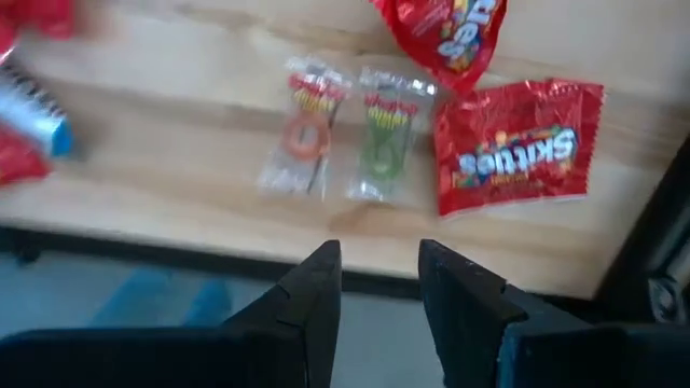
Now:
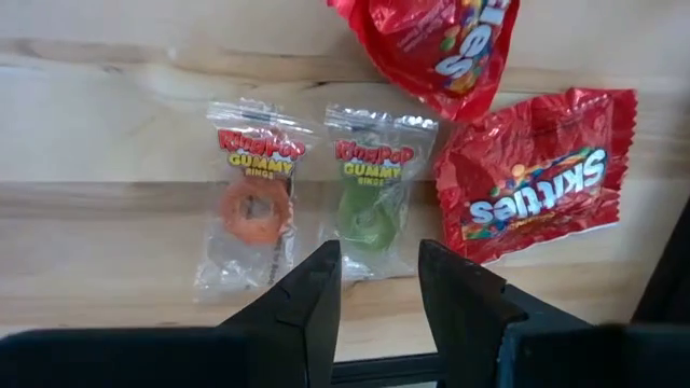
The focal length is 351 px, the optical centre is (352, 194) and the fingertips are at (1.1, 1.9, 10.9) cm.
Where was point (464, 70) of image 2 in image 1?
[458, 53]
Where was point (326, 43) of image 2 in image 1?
[368, 25]
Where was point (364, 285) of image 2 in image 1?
[376, 207]
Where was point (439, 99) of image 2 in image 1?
[441, 73]
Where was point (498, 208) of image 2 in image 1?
[481, 163]
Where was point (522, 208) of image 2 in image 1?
[500, 167]
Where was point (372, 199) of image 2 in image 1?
[385, 139]
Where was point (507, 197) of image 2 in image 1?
[489, 156]
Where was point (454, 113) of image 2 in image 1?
[451, 85]
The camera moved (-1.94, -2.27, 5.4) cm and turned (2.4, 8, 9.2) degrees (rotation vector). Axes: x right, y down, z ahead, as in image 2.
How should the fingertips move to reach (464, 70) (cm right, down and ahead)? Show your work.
Match in image 1: (458, 53)
Lens distortion: small
Corrected for the turn = (458, 53) rotated by (-2.4, -8, -9.2) degrees = (384, 63)
Parallax in x = 384 - 464 = -80 px
Pixels from centre = 384 - 352 = 32 px
Depth = (focal length × move right - pixels from centre × move ahead) / parallax = (351 × (-1.94) - 32 × 5.4) / (-80) = (-680.94 - 172.8) / (-80) = -853.74 / (-80) = 10.7 cm
Right of the camera = (x - centre x) × depth / focal length = (464 - 352) × 10.7 / 351 = 3.4 cm
Down from the camera = (y - centre y) × depth / focal length = (70 - 194) × 10.7 / 351 = -3.8 cm
Offset = (right, down, depth) - fingertips = (3.4, -3.8, 10.7) - (1.1, 1.9, 10.9) = (2.3, -5.7, -0.2) cm
Between the fingers? no
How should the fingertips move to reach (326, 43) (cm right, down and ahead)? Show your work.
Match in image 1: (368, 25)
Lens distortion: small
Corrected for the turn = (368, 25) rotated by (-2.4, -8, -9.2) degrees = (293, 45)
Parallax in x = 293 - 326 = -33 px
Pixels from centre = 293 - 352 = -59 px
Depth = (focal length × move right - pixels from centre × move ahead) / parallax = (351 × (-1.94) - (-59) × 5.4) / (-33) = (-680.94 - (-318.6)) / (-33) = -362.34 / (-33) = 11.0 cm
Right of the camera = (x - centre x) × depth / focal length = (326 - 352) × 11.0 / 351 = -0.8 cm
Down from the camera = (y - centre y) × depth / focal length = (43 - 194) × 11.0 / 351 = -4.7 cm
Offset = (right, down, depth) - fingertips = (-0.8, -4.7, 11.0) - (1.1, 1.9, 10.9) = (-1.9, -6.6, 0.1) cm
Between the fingers? no
